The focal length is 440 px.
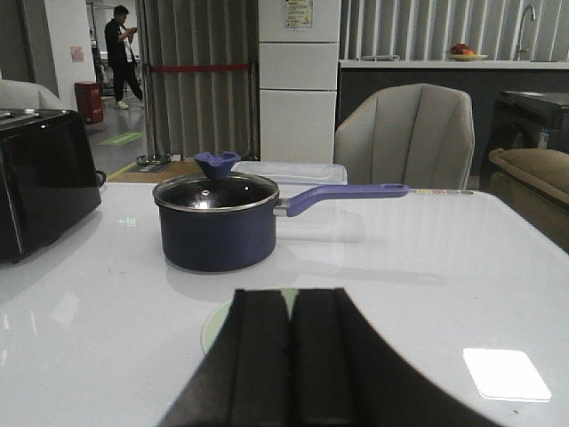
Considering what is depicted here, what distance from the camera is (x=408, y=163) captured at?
5.332ft

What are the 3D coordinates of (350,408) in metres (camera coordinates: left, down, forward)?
(-0.012, 0.035, 0.076)

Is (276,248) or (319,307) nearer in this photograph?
(319,307)

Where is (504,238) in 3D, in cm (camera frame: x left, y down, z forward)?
(-34.6, 5.5, 68.6)

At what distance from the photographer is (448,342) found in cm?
44.1

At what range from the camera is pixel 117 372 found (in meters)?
0.398

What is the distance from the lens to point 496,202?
843 millimetres

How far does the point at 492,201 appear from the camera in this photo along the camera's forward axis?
848mm

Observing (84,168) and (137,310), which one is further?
(84,168)

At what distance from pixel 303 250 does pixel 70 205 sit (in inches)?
14.52

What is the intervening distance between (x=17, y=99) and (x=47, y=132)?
122.3 centimetres

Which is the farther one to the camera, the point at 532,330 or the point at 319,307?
the point at 532,330

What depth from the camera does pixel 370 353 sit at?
0.282 ft

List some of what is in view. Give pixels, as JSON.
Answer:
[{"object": "green bowl", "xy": [215, 326]}]

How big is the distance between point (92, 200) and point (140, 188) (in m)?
0.171

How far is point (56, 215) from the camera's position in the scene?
25.67 inches

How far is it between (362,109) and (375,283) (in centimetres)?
118.2

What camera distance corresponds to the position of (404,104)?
1609 mm
